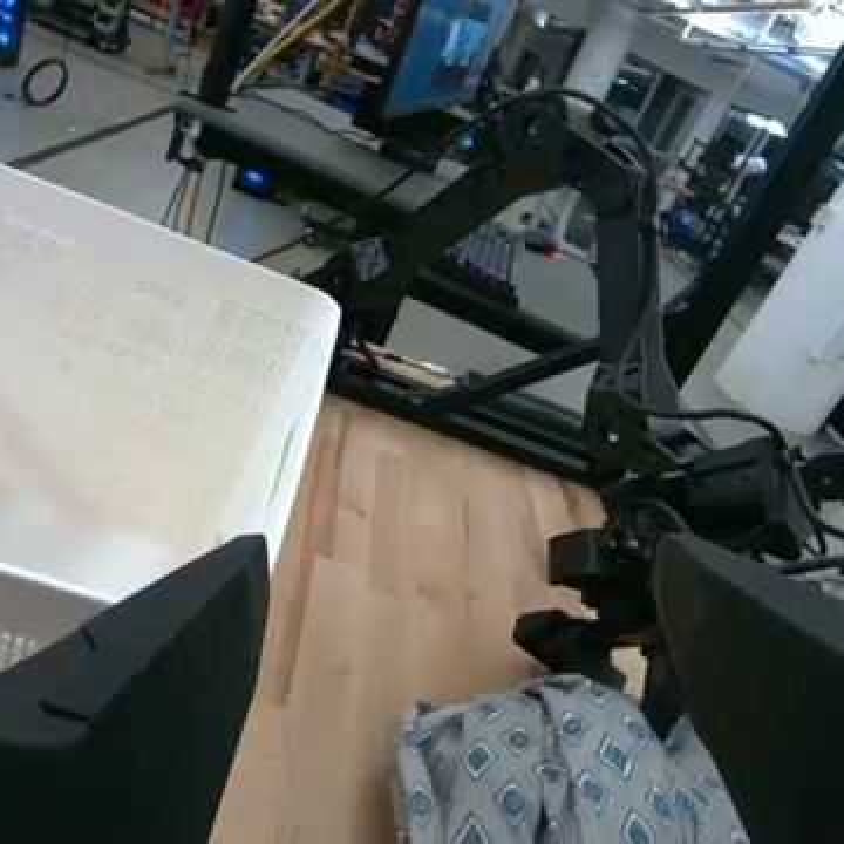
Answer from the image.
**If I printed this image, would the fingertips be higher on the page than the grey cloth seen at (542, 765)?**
yes

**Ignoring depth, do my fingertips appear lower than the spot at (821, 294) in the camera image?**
yes

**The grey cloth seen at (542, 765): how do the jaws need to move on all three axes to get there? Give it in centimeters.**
right: 6.2 cm, down: 23.7 cm, forward: 20.8 cm

